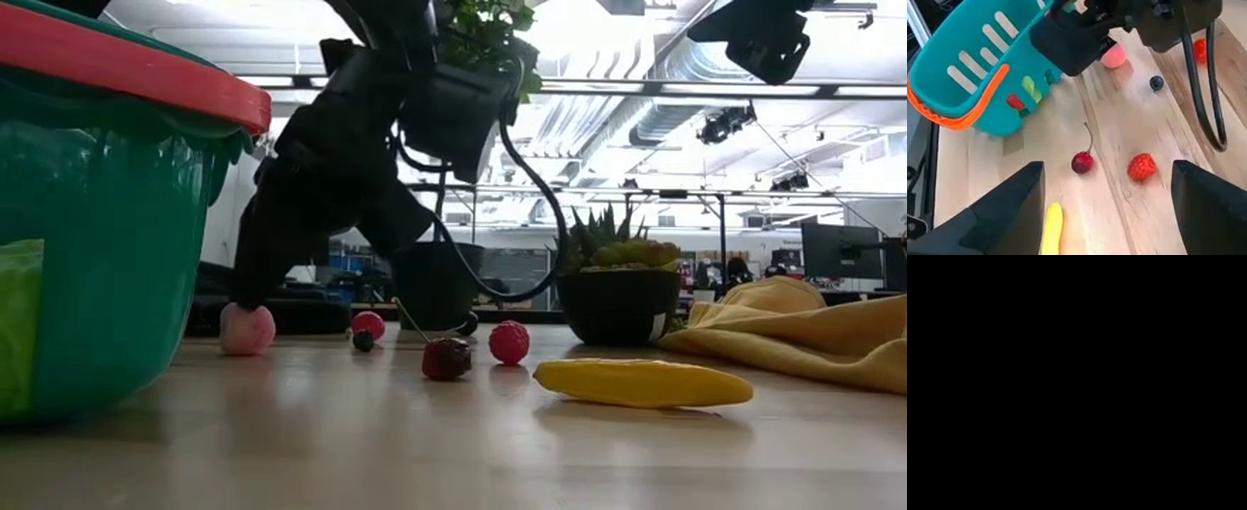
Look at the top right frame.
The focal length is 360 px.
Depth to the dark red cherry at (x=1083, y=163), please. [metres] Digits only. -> 0.375
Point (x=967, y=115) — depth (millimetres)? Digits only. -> 374
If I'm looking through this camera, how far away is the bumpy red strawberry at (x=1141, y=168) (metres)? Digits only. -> 0.340
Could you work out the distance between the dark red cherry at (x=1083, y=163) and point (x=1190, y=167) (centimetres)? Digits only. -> 27.8
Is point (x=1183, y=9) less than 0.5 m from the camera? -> yes
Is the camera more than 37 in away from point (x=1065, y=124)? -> no
